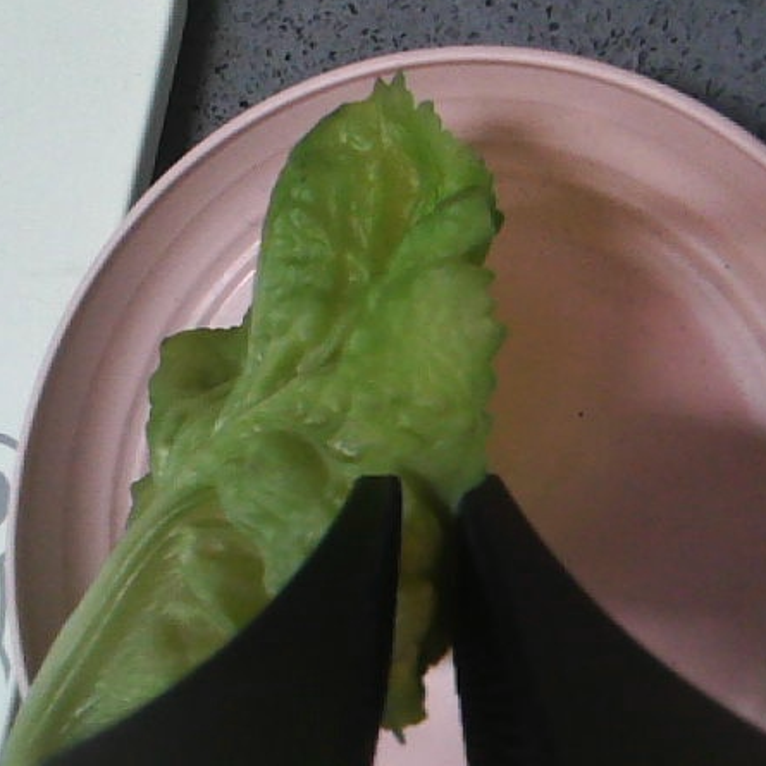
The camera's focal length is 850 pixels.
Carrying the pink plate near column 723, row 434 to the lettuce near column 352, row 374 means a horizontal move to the left in the frame.
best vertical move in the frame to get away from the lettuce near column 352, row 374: down
